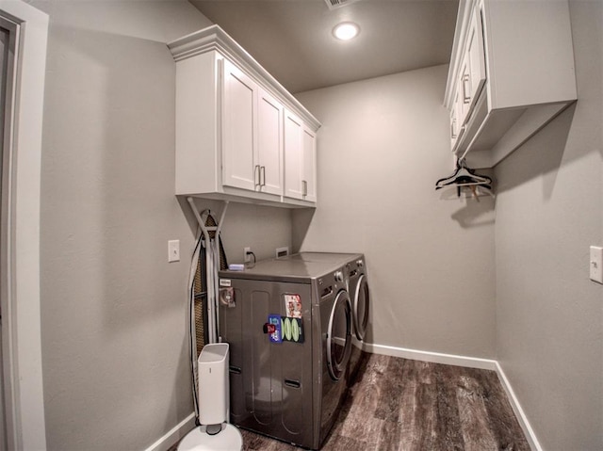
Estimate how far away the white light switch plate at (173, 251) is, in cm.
159.2
